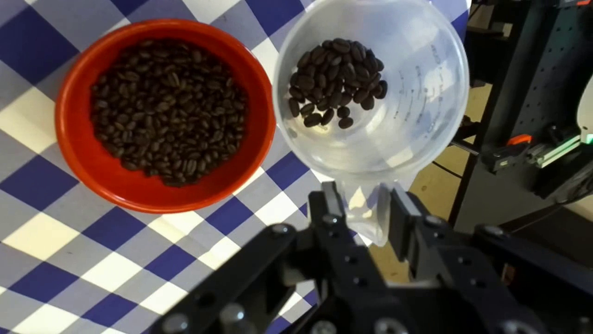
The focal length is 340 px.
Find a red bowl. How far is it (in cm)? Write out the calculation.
Pixel: (111, 174)
Opposite edges: (152, 20), (177, 212)
Size in the image = sqrt((177 - 152)^2 + (212 - 20)^2) = 194 px
Physical size: about 15.2 cm
Distance = focal length * physical size / size in the image = 340 * 15.2 / 194 = 26.6 cm
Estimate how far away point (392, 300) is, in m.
0.081
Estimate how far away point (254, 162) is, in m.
0.301
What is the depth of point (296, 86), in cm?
22.1
